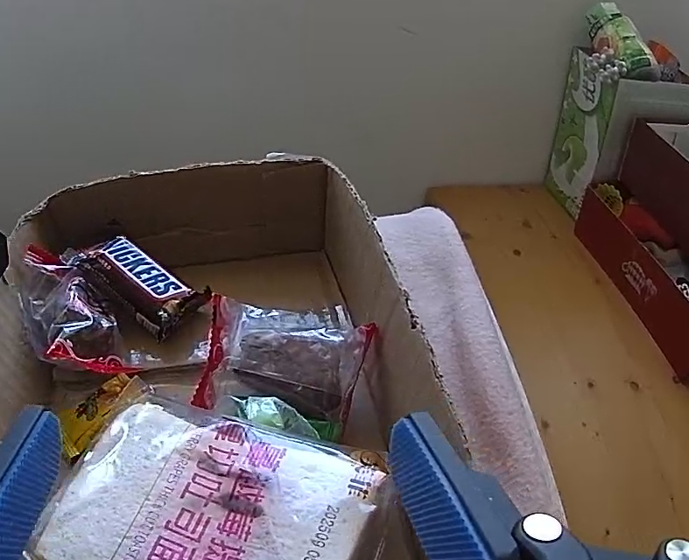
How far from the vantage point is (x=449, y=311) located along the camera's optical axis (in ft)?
0.95

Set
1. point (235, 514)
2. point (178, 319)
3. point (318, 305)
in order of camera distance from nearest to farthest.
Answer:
1. point (235, 514)
2. point (178, 319)
3. point (318, 305)

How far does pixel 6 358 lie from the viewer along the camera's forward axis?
0.20m

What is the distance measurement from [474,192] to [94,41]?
60.4 cm

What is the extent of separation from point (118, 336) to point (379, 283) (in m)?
0.12

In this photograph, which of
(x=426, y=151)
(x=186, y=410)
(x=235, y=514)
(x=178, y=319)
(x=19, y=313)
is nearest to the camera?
(x=235, y=514)

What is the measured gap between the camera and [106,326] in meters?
0.22

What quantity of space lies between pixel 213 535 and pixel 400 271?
19.7 cm

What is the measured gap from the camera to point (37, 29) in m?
0.55

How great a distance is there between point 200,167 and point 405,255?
0.13 metres

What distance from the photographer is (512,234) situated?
30.30 inches

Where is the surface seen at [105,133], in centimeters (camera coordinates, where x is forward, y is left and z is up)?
(67.1, 32.2, 20.5)

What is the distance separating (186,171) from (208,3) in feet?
1.41

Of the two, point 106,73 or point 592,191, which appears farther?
point 592,191

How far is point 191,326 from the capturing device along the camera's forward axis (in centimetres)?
26.8

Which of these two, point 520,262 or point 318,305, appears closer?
point 318,305

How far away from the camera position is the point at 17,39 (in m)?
0.55

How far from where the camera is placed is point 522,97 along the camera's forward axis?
30.07 inches

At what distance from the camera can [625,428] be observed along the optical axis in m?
0.53

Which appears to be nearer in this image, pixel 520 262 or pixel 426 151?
pixel 520 262

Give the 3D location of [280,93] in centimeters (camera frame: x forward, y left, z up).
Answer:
(69.3, 7.9, 25.1)

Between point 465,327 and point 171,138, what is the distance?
564 millimetres

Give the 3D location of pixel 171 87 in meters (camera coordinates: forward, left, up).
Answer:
(0.652, 0.220, 0.255)
